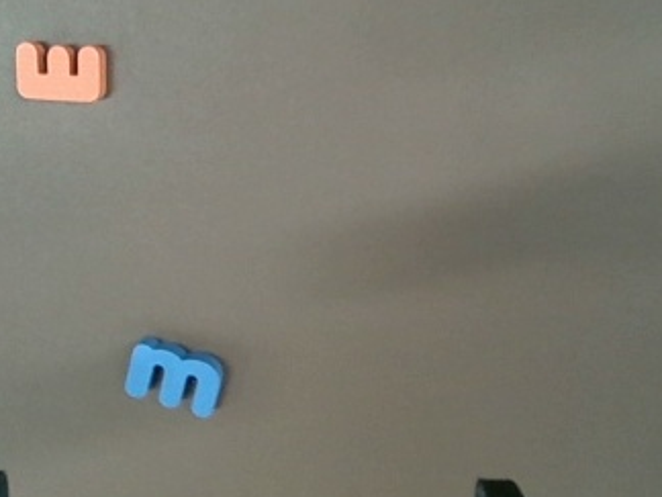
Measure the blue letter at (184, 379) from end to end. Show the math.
Real size ≈ 3.7 cm
Edges: (130, 365), (221, 389)
Apparent size = √((221 − 130)² + (389 − 365)²) = 94 px
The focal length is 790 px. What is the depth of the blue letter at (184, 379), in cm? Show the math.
Distance = focal length × real size / apparent size = 790 × 3.7 / 94 = 31.1 cm
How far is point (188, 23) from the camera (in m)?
0.29
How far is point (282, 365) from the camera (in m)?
0.32
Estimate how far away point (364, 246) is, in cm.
30.4
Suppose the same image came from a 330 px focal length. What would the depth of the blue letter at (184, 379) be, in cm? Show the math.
Distance = focal length × real size / apparent size = 330 × 3.7 / 94 = 13.0 cm
